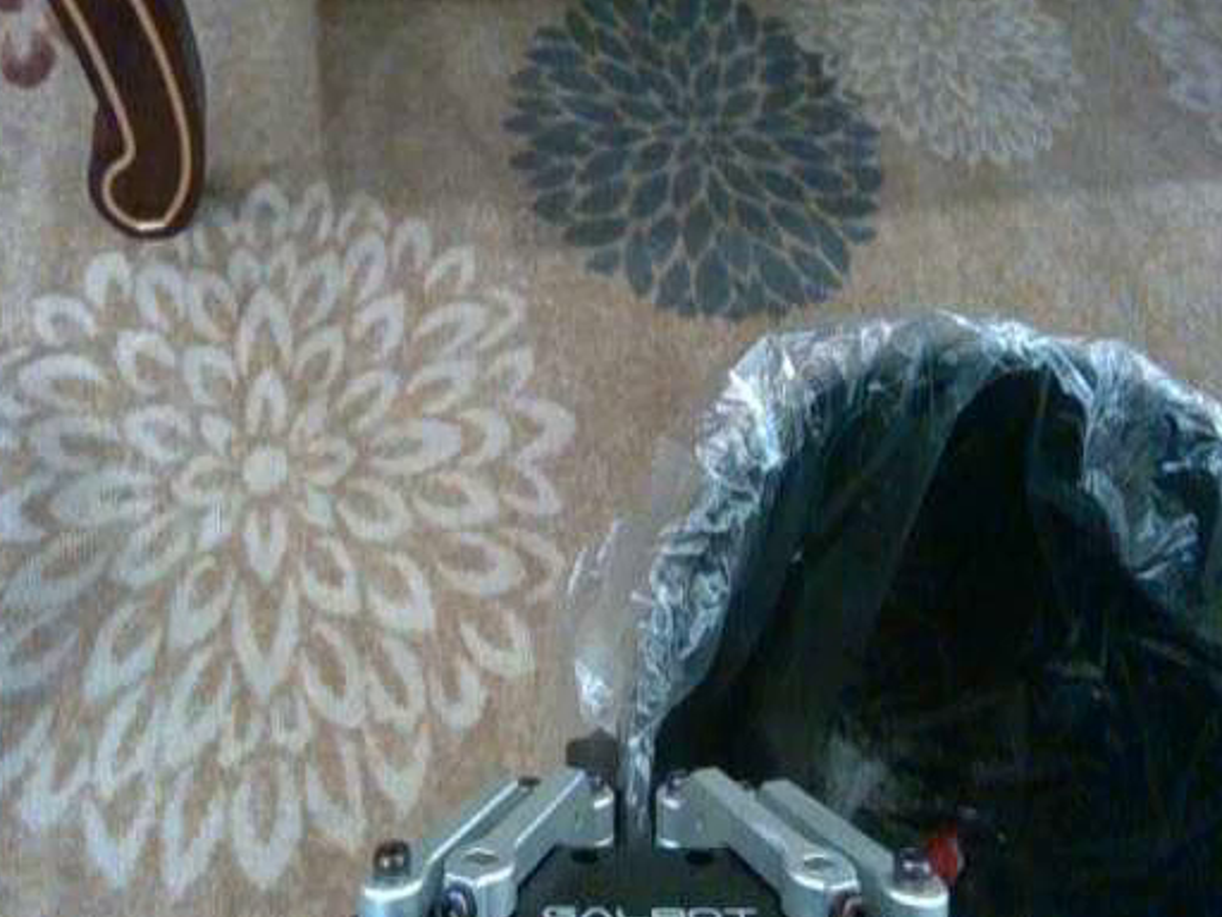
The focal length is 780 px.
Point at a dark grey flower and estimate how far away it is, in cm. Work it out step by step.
Location: (700, 154)
Opposite edges: (529, 58), (862, 240)
Size in pixels = sqrt((862 - 529)**2 + (240 - 58)**2) = 379 px
Actual size ~ 34.8 cm
Depth = focal length * actual size / size in pixels = 780 * 34.8 / 379 = 71.6 cm
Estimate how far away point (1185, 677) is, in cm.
22.2
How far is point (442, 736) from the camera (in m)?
0.49
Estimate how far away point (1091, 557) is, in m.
0.22
